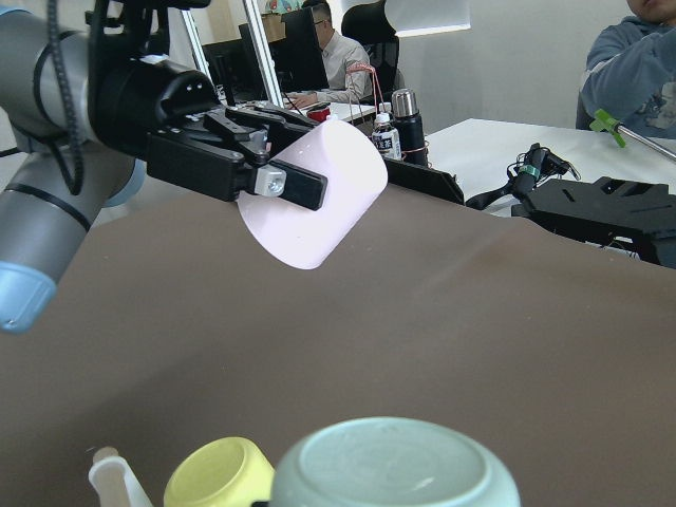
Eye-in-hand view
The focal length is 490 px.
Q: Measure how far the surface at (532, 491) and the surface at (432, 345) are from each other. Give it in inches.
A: 8.0 inches
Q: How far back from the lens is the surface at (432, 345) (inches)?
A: 22.3 inches
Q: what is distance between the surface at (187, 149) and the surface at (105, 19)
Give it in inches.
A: 3.7 inches
